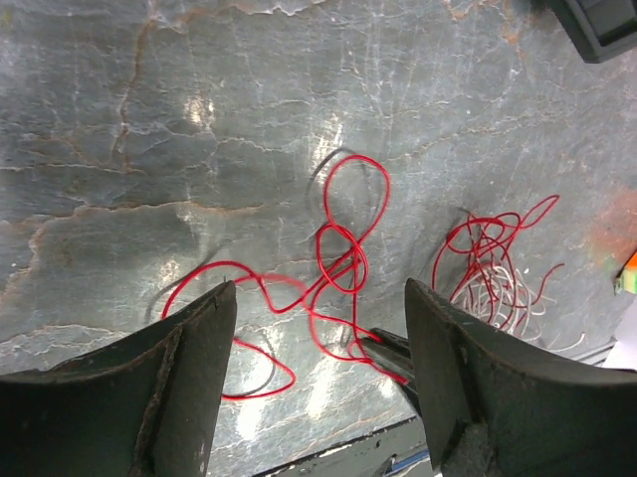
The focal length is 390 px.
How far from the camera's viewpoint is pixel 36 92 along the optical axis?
110mm

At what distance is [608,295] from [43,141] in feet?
2.194

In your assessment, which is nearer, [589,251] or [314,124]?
[314,124]

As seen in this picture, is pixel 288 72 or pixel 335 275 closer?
pixel 288 72

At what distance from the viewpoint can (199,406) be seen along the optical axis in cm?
10.4

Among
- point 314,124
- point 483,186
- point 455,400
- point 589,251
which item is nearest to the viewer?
point 455,400

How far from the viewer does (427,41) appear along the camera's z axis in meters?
0.180

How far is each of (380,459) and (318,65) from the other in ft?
1.095

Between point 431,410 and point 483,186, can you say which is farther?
point 483,186

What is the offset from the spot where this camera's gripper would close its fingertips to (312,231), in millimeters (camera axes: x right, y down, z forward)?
(-4, -24, 41)

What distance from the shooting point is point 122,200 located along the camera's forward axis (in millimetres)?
135

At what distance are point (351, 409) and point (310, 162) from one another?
197mm

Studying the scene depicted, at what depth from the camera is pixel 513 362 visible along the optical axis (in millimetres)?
73

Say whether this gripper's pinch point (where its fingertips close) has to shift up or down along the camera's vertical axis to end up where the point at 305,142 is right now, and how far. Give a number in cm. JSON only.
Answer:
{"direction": "up", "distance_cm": 6.1}

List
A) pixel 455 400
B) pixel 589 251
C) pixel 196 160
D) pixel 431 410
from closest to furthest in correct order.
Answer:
pixel 455 400 < pixel 431 410 < pixel 196 160 < pixel 589 251

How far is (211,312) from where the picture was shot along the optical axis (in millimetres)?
115

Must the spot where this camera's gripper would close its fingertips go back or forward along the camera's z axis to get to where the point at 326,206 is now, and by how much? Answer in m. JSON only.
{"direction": "forward", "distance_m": 0.039}

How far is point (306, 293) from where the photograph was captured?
20.6 cm

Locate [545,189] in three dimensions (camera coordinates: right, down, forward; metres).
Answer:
(0.175, -0.040, 0.307)

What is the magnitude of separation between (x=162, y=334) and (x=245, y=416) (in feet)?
0.494

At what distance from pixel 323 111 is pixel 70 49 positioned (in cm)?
9.1

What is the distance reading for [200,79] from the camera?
0.133 meters

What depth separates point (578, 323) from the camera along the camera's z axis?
1.733 feet

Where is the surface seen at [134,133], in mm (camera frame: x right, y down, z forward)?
(-63, -35, 129)

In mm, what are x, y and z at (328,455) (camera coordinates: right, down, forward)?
(3, 164, 293)

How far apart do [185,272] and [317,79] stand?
0.314 feet

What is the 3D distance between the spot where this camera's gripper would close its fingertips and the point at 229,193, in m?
0.053
